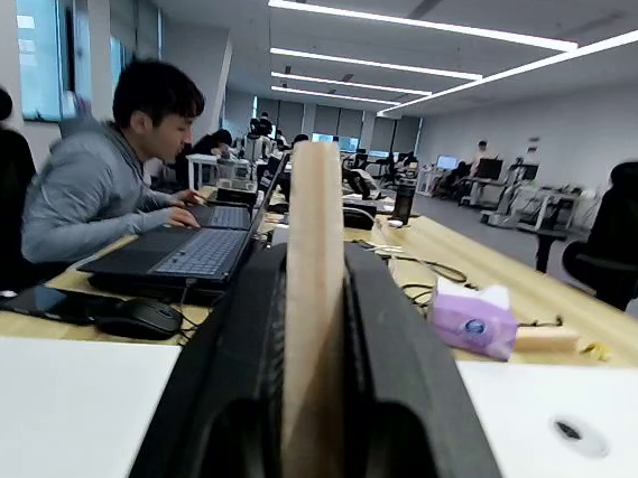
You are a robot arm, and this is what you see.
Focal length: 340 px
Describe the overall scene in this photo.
This is a large open office or lab with long light-wood tables, computers and black chairs under strips of white ceiling lights. A person in a grey top leans toward a laptop on the left, and other people work further back. In the foreground, dark gripper jaws are around an upright piece of light wood.

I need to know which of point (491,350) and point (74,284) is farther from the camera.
Point (74,284).

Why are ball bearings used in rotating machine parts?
They reduce friction so that the parts can turn smoothly with less wear.

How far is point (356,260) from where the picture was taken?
3.2 inches.

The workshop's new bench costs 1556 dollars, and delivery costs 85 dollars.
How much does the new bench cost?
1556 dollars

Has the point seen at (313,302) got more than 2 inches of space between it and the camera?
Yes.

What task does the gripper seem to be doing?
It seems to be holding a piece of light-coloured wood between its jaws.

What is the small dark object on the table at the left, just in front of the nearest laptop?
A black computer mouse

